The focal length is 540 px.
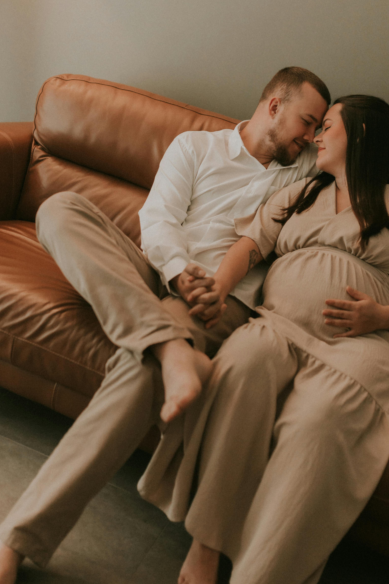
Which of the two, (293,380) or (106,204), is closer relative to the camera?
(293,380)

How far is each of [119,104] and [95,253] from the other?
2.79 ft

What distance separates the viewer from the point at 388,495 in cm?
108

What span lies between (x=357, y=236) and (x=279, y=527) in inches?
29.1

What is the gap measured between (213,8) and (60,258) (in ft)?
4.26

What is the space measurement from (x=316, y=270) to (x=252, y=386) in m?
0.41

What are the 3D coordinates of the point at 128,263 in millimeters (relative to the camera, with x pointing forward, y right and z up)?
(1246, -151, 65)

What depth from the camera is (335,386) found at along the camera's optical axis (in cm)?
111

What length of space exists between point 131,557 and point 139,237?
95 cm

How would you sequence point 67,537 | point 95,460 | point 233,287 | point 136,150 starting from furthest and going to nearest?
1. point 136,150
2. point 233,287
3. point 67,537
4. point 95,460

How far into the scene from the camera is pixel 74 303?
1.35 meters

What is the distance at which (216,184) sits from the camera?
1.63m

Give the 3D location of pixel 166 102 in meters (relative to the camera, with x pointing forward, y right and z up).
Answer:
(1.87, -0.10, 0.65)

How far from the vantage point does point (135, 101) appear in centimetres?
186

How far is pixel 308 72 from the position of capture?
1661mm

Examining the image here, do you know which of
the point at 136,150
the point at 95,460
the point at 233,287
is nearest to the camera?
the point at 95,460

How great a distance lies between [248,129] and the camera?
66.7 inches

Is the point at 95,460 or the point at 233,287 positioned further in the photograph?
the point at 233,287

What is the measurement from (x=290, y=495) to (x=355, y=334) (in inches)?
16.9

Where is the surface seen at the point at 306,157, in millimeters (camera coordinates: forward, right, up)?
(1647, 341, 411)

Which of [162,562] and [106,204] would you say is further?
[106,204]

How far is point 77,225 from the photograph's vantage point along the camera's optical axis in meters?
1.24

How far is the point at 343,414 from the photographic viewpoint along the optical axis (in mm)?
1075
